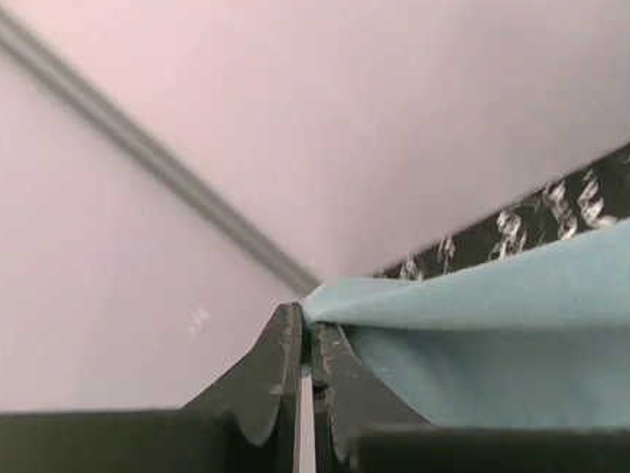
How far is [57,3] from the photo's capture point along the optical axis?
56.9cm

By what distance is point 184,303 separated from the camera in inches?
24.42

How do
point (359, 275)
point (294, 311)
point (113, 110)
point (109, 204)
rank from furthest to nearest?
point (359, 275) → point (113, 110) → point (109, 204) → point (294, 311)

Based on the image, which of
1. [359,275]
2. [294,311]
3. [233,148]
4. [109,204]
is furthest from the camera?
[359,275]

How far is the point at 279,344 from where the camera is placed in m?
0.110

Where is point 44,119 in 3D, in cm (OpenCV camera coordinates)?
(-27.4, -11.8, 57.0)

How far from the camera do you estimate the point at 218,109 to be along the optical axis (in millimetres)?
670

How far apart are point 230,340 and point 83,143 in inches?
10.72

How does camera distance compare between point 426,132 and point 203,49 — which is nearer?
point 203,49

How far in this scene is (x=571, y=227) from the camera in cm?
72.8

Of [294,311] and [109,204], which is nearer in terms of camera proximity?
[294,311]

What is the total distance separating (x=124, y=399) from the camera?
490mm

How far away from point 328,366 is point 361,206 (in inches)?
27.77

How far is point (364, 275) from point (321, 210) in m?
0.162

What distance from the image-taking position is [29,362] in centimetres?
43.3

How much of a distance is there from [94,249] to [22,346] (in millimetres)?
134

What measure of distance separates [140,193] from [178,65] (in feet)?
0.488

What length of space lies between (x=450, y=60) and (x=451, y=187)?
196 mm

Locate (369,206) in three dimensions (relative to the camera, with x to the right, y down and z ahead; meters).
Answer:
(0.077, -0.043, 0.799)

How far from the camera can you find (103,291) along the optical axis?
0.531 m

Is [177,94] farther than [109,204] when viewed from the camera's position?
Yes

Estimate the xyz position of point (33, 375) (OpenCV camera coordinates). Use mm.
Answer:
(-217, 107, 431)

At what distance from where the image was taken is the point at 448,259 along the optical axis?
0.824 m
